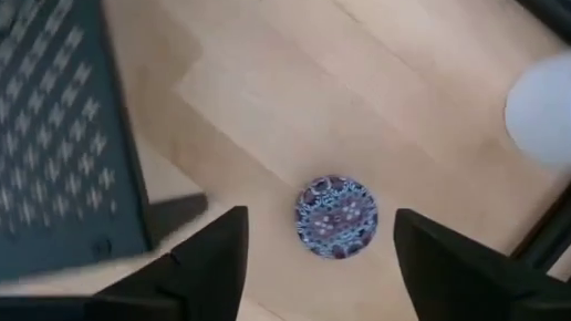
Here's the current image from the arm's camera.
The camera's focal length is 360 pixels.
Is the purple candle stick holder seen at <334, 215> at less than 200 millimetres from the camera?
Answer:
No
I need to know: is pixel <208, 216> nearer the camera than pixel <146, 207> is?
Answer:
No
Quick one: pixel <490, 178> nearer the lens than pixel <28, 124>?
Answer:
No
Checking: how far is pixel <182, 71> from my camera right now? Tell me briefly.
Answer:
Estimated at 297 millimetres.
